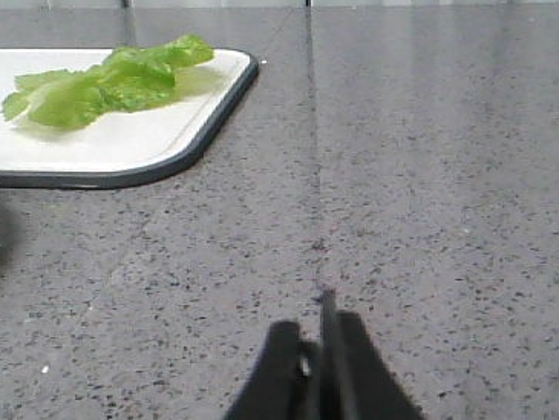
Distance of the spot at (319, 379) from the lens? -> Roughly 3.8 in.
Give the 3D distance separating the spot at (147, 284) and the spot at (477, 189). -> Roughly 6.6 in.
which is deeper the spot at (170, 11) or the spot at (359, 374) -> The spot at (170, 11).
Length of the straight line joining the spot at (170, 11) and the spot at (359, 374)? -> Roughly 28.5 in.
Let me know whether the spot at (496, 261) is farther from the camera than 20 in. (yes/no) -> No.
